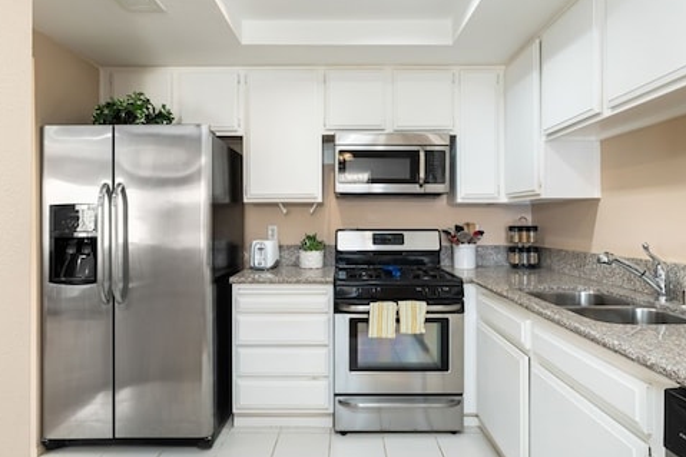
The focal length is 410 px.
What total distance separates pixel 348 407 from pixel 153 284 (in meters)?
1.32

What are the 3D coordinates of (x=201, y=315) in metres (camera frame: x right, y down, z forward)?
(-0.78, 0.48, 2.28)

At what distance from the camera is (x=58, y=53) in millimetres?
2439

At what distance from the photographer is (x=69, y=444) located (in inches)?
91.5

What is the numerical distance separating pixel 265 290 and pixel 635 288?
196cm

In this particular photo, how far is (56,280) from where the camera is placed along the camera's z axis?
2.25 m

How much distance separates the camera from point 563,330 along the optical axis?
4.91 ft

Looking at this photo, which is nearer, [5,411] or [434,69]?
[5,411]

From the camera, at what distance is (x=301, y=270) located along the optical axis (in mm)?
2905

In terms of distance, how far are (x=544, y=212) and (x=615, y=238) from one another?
783 mm

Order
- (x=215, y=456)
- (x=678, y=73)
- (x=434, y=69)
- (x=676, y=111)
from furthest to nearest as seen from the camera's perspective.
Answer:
1. (x=434, y=69)
2. (x=215, y=456)
3. (x=676, y=111)
4. (x=678, y=73)

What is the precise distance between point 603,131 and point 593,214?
0.53 m

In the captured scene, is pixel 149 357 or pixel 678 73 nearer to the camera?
pixel 678 73

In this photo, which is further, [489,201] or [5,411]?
[489,201]

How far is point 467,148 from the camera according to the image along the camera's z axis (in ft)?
9.43

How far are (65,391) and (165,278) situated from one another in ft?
2.73

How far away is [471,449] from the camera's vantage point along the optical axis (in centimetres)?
231

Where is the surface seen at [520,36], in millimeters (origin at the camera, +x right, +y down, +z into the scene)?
(1027, -1110, 2383)

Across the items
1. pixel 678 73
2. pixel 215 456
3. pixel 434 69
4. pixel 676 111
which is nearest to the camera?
pixel 678 73

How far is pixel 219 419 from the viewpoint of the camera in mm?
2457

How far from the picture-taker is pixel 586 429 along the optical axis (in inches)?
52.2

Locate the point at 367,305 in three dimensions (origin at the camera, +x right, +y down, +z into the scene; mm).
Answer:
(145, 459, 2454)

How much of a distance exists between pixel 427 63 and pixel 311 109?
0.85 metres
